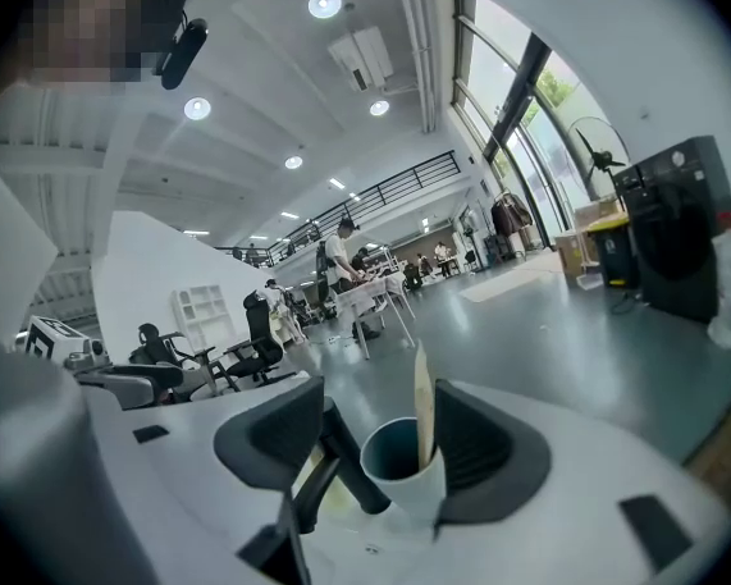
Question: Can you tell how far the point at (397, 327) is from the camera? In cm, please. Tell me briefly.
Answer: Looking through the camera, the point at (397, 327) is about 270.9 cm away.

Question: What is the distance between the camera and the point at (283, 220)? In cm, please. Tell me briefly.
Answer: The depth of the point at (283, 220) is 763.8 cm.

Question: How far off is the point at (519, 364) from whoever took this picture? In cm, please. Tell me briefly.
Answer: From the viewpoint of this photo, the point at (519, 364) is 87.2 cm away.

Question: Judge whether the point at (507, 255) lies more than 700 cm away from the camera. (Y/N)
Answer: N

